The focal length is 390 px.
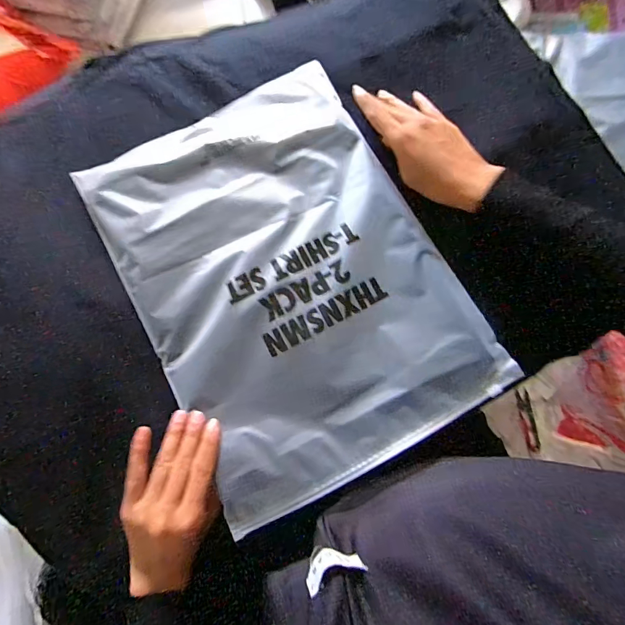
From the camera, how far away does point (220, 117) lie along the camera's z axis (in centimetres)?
42.4

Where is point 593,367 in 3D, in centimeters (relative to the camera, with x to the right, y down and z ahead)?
(45.2, 8.9, 62.3)

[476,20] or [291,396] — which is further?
[476,20]

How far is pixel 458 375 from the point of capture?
0.356m

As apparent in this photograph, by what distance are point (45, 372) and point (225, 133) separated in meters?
0.307

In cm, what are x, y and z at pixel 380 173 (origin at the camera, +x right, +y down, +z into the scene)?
(7.2, -14.5, 41.3)

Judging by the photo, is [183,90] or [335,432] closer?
[335,432]

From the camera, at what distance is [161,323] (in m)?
0.384

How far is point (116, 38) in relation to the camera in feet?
2.634

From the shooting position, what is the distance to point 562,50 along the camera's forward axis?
76.0 cm

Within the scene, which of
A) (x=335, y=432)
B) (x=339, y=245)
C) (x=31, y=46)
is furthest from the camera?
(x=31, y=46)

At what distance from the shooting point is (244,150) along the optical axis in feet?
1.359

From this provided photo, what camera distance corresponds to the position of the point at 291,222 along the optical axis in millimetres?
402

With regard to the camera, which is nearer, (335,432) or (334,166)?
(335,432)

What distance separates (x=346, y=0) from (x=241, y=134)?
0.217 m

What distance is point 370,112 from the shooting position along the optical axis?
40.5 centimetres

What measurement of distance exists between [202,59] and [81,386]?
0.394 metres

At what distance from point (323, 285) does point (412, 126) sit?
6.84 inches

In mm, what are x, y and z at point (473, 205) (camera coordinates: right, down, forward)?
(147, -97, 356)

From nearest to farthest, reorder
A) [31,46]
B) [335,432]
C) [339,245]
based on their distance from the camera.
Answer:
[335,432], [339,245], [31,46]

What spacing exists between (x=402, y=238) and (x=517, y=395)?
442mm

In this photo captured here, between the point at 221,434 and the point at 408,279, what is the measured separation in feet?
0.752

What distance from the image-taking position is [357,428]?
1.143ft
